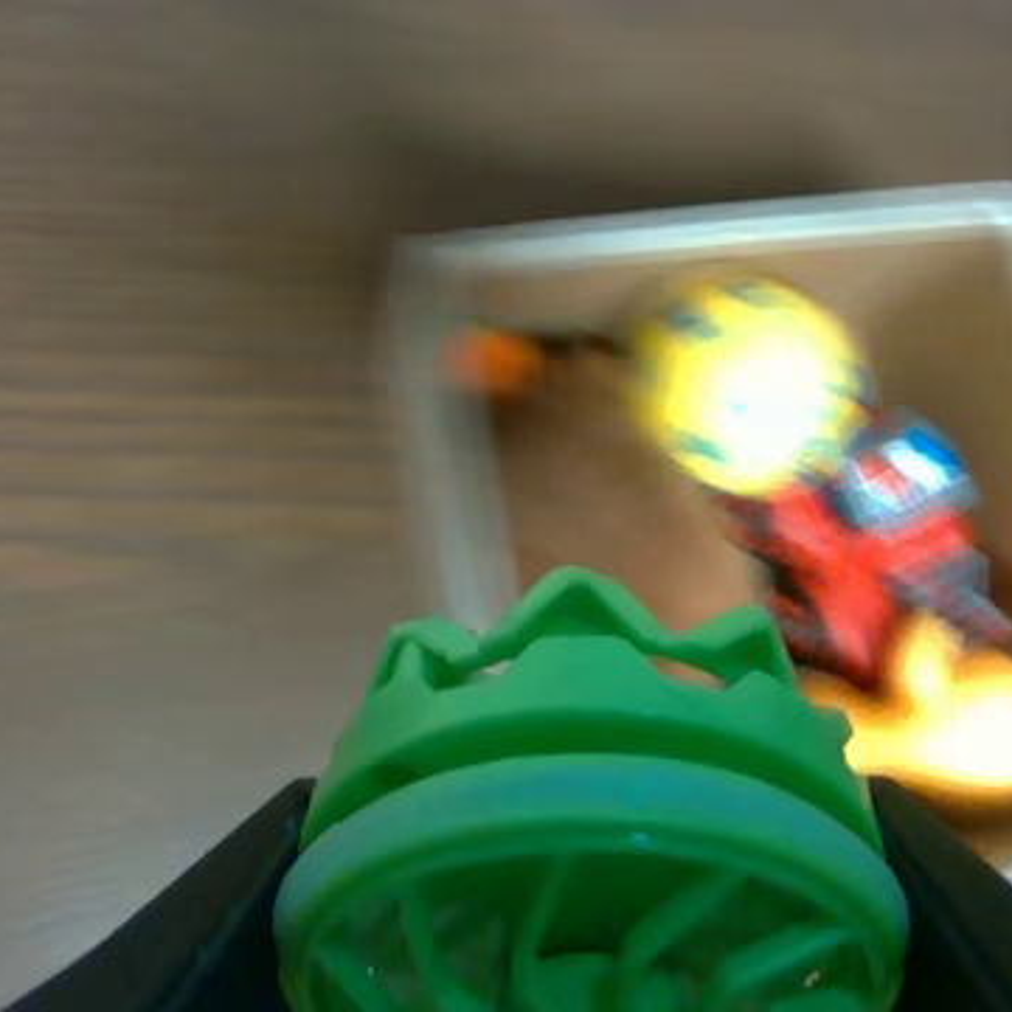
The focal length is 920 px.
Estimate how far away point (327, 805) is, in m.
0.075
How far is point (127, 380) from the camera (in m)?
0.285
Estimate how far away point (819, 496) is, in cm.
27.8
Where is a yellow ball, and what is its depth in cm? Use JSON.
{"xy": [751, 375], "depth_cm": 24.8}
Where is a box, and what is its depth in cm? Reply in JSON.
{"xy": [934, 265], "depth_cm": 28.2}
